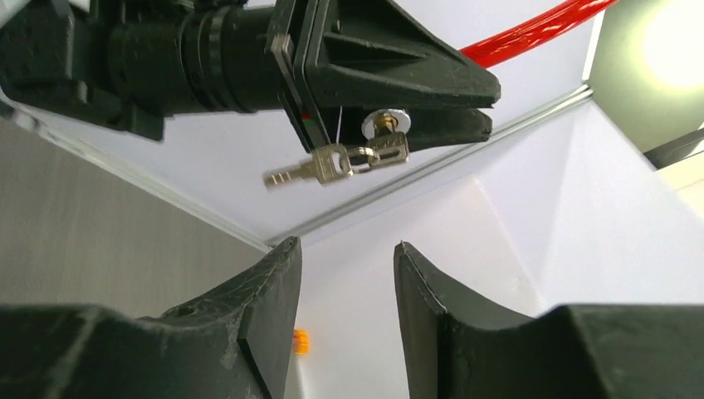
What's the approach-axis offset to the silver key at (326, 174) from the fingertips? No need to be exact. approx. 4 centimeters
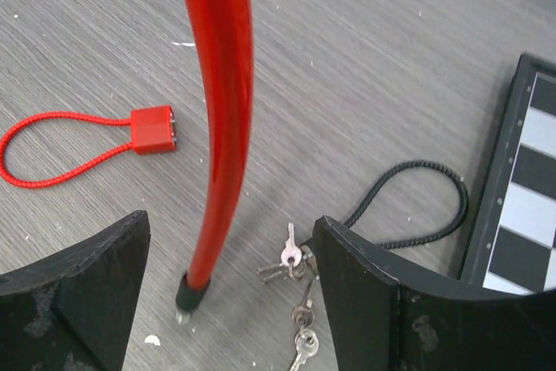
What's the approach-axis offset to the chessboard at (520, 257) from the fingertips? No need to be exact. approx. 3 centimeters
